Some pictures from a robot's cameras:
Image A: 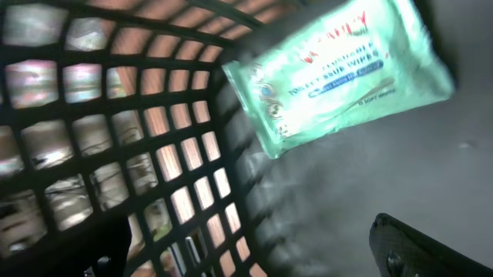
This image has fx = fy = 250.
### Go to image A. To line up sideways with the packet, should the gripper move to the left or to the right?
Right

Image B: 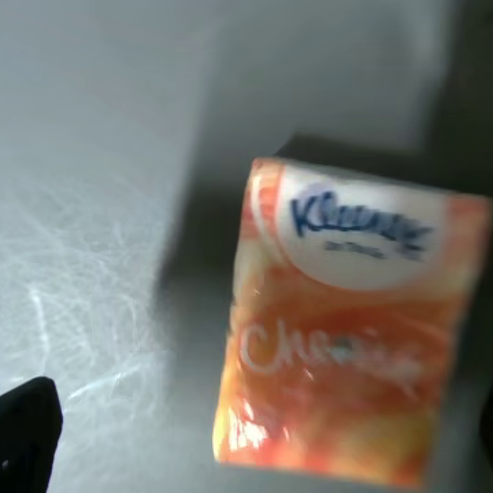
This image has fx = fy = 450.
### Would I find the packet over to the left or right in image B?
Right

